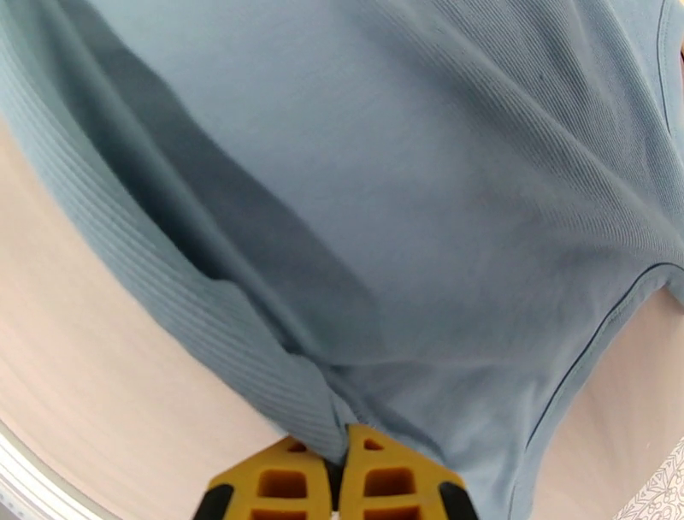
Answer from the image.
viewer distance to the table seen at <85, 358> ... 0.102 metres
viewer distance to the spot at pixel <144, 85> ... 0.082 metres
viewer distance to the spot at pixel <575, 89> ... 0.099 metres
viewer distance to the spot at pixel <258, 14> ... 0.081 metres
